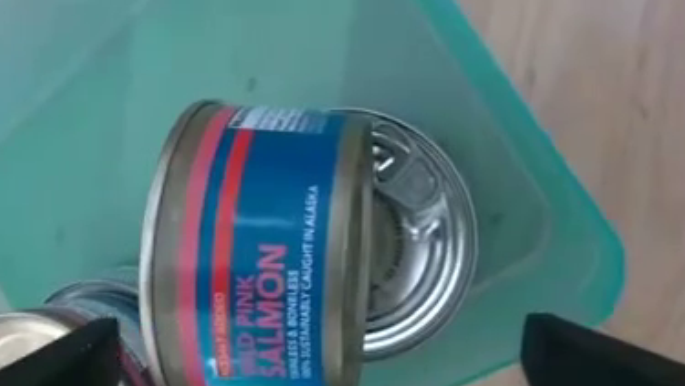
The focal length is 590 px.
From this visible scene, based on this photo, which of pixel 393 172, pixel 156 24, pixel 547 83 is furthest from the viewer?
pixel 156 24

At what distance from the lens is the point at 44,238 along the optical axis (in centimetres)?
26.6

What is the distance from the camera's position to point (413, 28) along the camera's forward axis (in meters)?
0.22

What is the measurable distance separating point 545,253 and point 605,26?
0.252ft

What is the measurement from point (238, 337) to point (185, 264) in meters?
0.02

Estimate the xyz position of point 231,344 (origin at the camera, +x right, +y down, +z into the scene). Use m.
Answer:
(-0.024, 0.033, 0.125)

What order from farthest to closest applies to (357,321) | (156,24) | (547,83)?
(156,24) → (547,83) → (357,321)

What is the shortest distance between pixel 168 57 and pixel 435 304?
0.15m

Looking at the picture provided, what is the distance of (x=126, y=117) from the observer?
0.25 metres

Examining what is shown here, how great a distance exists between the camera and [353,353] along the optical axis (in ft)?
0.45

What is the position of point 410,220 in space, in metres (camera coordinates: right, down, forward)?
(0.020, 0.009, 0.185)

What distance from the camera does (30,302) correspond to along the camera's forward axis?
27.1 cm

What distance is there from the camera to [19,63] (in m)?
0.26

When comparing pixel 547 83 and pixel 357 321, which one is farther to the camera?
pixel 547 83

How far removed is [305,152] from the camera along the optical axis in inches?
5.21

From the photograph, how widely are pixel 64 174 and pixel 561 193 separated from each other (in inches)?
8.15

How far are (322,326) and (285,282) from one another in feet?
0.04

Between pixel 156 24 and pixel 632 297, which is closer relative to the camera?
pixel 632 297

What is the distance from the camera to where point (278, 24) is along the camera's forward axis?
0.756ft

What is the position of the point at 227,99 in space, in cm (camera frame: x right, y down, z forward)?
(-4.7, -3.8, 23.8)

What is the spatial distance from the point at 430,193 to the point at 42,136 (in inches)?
7.20

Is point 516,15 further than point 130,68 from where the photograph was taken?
No

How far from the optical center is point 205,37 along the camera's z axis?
237 mm
